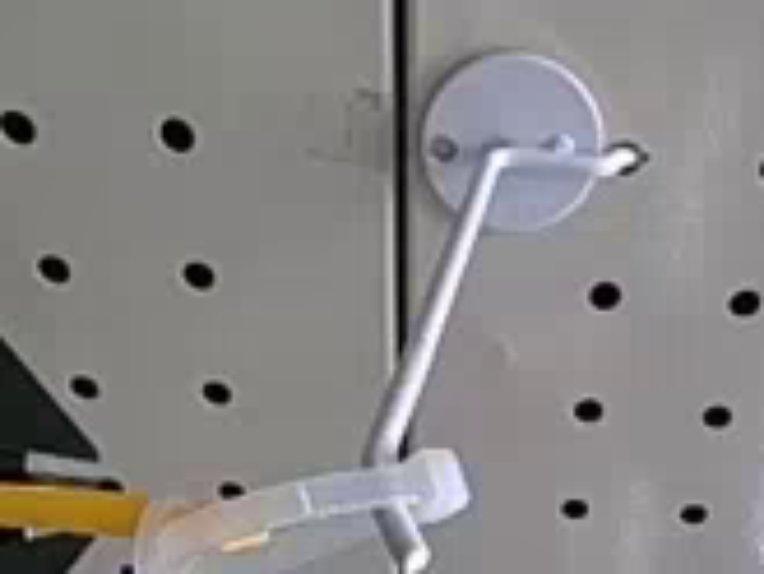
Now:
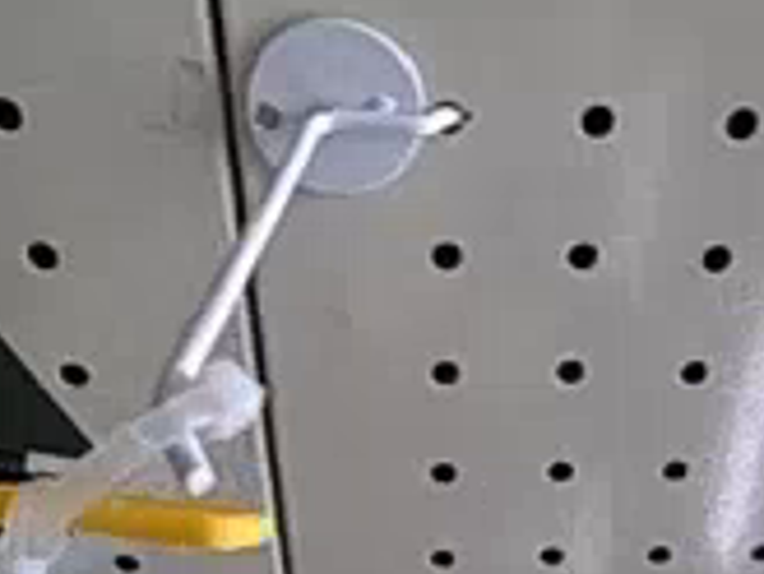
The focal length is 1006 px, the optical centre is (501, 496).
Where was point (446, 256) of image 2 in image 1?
[604, 297]
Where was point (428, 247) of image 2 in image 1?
[587, 287]
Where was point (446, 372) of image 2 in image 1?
[590, 410]
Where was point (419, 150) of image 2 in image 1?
[592, 190]
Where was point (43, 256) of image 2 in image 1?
[200, 276]
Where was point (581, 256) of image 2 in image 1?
[743, 303]
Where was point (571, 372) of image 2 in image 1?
[718, 418]
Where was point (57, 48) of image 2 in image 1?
[238, 72]
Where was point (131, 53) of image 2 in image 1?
[311, 80]
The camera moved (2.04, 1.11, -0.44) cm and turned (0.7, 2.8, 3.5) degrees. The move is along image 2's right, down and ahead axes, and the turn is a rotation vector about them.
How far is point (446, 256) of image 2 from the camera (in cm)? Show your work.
In image 1: (604, 297)
Lens distortion: small
Without the rotation = (604, 297) rotated by (-0.7, -2.8, -3.5) degrees = (543, 306)
Shift in x = 543 − 446 = 97 px
Pixels from centre = 543 − 501 = 42 px
Depth = (focal length × move right − pixels from centre × move ahead) / shift = (1006 × 2.04 − 42 × (-0.44)) / 97 = (2052.24 − (-18.48)) / 97 = 2070.72 / 97 = 21.3 cm
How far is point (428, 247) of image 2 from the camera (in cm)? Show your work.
In image 1: (587, 287)
Lens distortion: small
Without the rotation = (587, 287) rotated by (-0.7, -2.8, -3.5) degrees = (525, 297)
Shift in x = 525 − 428 = 97 px
Pixels from centre = 525 − 501 = 24 px
Depth = (focal length × move right − pixels from centre × move ahead) / shift = (1006 × 2.04 − 24 × (-0.44)) / 97 = (2052.24 − (-10.56)) / 97 = 2062.8 / 97 = 21.3 cm
